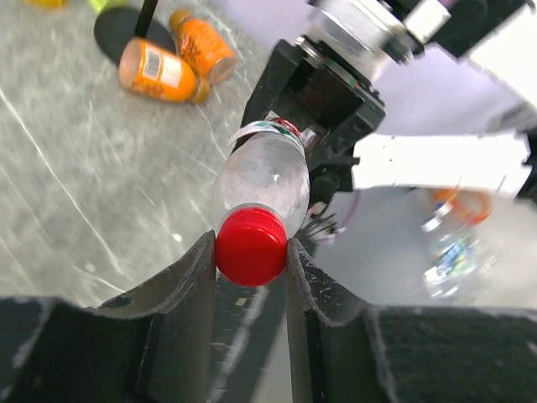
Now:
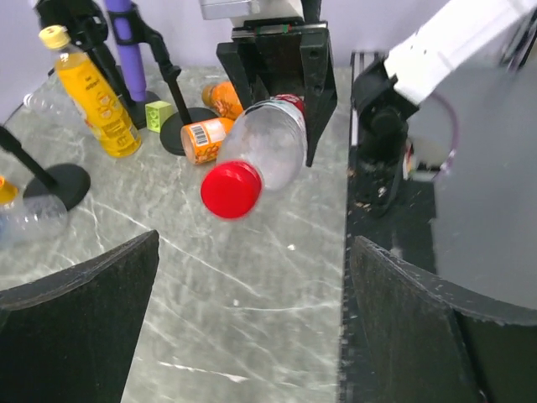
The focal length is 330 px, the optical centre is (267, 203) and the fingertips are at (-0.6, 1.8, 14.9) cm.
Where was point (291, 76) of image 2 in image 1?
[309, 113]
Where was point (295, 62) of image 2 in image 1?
[328, 110]
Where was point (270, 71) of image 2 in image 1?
[297, 96]
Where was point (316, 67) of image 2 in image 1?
[351, 137]
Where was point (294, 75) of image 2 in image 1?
[312, 115]
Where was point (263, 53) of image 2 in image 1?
[312, 81]
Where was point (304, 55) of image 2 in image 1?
[351, 120]
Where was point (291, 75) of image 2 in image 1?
[310, 113]
